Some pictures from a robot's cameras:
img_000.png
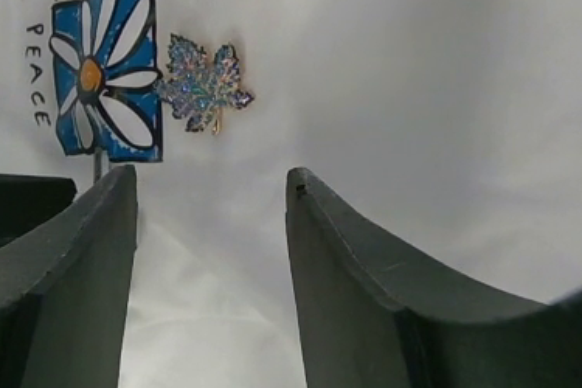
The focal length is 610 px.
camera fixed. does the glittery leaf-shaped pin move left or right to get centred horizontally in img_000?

right

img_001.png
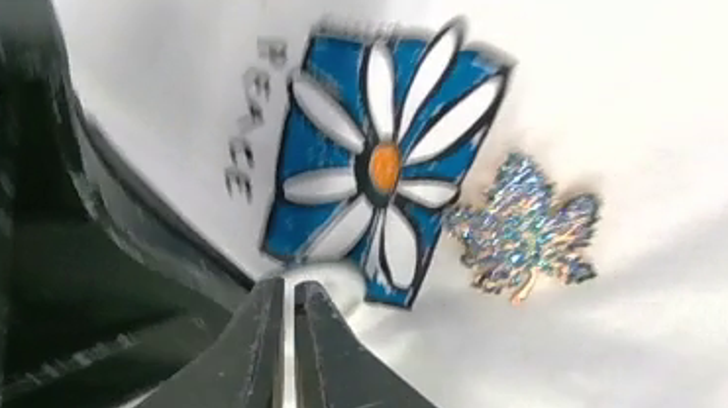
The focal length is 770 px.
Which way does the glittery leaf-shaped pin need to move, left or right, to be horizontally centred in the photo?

left

